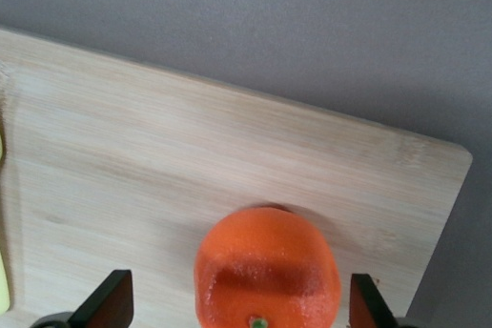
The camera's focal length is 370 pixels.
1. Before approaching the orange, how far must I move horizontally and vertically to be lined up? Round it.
right by 1 centimeter, up by 0 centimeters
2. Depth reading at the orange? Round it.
around 17 centimeters
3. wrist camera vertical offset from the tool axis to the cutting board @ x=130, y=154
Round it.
up by 6 centimeters
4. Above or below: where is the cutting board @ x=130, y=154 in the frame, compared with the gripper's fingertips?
above
